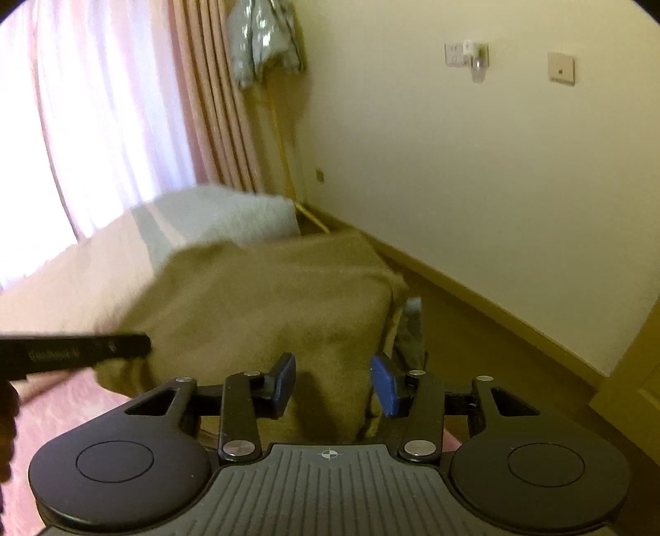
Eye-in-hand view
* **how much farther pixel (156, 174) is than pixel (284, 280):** 124 cm
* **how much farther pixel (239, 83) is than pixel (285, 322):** 115 cm
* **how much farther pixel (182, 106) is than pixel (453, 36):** 61 cm
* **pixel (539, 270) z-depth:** 93 cm
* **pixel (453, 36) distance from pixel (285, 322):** 113 cm
